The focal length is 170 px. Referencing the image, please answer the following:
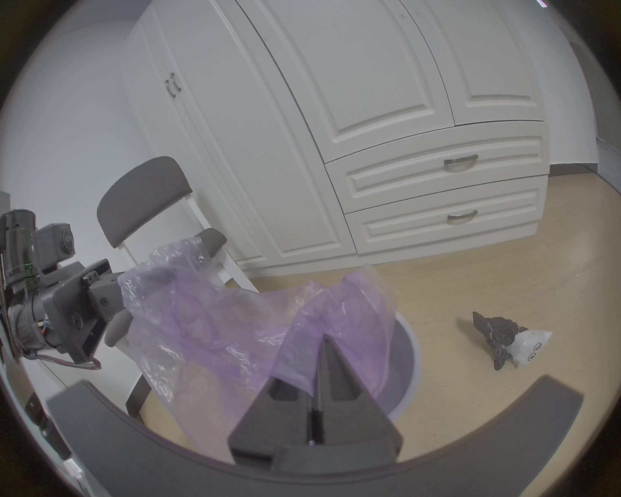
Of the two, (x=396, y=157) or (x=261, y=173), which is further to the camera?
(x=261, y=173)

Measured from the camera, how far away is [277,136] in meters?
0.461

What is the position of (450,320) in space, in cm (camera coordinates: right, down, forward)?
(39.6, 20.1, 36.5)

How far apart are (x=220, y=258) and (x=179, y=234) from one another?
2.938ft

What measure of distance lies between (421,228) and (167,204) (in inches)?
36.28

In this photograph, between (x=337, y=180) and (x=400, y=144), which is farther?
(x=337, y=180)

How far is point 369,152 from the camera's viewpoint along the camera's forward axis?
42.1 cm

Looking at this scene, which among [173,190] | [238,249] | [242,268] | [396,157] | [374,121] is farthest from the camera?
[242,268]

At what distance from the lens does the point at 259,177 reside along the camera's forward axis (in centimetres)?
56.8

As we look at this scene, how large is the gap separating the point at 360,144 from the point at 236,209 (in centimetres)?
55.5

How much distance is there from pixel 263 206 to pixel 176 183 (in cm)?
35.3

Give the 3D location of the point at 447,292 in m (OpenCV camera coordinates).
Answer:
(0.437, 0.137, 0.432)

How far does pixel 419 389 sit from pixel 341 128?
697 mm

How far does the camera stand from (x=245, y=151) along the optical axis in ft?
1.692

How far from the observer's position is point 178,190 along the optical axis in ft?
1.649

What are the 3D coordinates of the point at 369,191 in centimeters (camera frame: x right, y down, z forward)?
(18.5, -18.0, 49.5)

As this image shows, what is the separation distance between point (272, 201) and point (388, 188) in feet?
1.355

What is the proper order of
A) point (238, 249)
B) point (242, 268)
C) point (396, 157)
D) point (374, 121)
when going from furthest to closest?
point (242, 268) > point (238, 249) > point (396, 157) > point (374, 121)

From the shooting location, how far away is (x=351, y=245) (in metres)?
0.644

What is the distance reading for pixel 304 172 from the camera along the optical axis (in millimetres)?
515

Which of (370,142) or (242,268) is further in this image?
(242,268)

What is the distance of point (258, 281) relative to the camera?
955 mm

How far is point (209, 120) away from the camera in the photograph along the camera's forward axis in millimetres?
462
